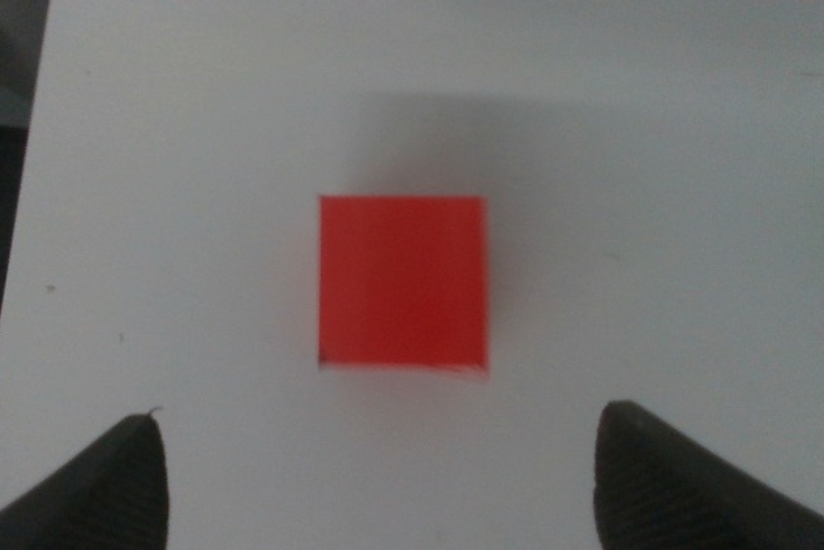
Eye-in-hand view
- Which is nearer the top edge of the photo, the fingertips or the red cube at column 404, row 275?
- The red cube at column 404, row 275.
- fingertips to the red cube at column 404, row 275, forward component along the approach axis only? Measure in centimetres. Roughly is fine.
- Roughly 9 centimetres.
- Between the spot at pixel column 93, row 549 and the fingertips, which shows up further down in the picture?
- The spot at pixel column 93, row 549.
